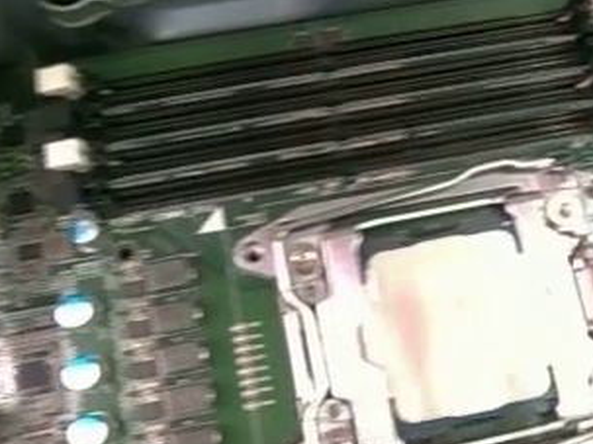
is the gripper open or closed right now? can't tell, gripper not in view
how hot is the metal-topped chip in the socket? can't tell from a photo
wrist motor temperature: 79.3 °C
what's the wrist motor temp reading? 79.3 °C
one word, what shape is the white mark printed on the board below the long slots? triangle
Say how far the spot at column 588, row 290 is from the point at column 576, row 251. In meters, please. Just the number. 0.01
